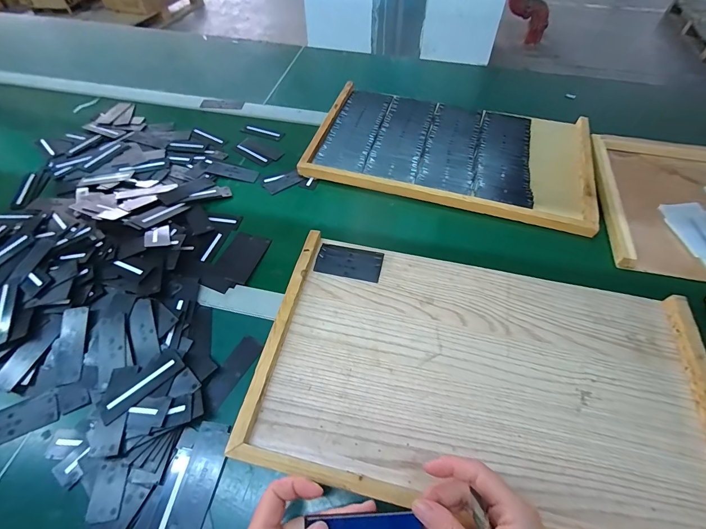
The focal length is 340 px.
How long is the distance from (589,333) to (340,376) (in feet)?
1.033

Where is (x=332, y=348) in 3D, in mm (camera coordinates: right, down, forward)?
(-25, 103, 425)

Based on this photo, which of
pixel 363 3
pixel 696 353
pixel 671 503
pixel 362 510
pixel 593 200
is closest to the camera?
pixel 362 510

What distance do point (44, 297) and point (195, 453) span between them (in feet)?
0.964

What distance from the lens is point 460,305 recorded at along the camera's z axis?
454 millimetres

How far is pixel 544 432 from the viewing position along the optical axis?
0.369 metres

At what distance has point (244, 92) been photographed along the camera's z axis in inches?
33.46

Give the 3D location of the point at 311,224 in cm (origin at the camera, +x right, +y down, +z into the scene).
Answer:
(-6.8, -6.5, 56.2)

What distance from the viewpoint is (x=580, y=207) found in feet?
1.831

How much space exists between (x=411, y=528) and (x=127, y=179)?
669 millimetres

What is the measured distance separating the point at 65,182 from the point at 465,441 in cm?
76.6

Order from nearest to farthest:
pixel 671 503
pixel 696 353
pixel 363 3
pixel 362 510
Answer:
pixel 362 510, pixel 671 503, pixel 696 353, pixel 363 3

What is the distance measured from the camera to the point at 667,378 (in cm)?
39.8

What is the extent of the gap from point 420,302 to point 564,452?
21.9 cm

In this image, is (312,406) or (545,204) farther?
(545,204)

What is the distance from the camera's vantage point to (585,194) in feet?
1.867

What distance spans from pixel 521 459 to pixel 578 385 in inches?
4.41

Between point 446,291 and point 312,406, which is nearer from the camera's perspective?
point 312,406

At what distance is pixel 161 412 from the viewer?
14.58 inches

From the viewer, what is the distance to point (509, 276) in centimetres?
47.6

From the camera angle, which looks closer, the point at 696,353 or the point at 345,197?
the point at 696,353

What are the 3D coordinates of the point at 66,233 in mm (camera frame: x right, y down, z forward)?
(-406, -43, 487)

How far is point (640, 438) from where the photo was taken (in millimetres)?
363
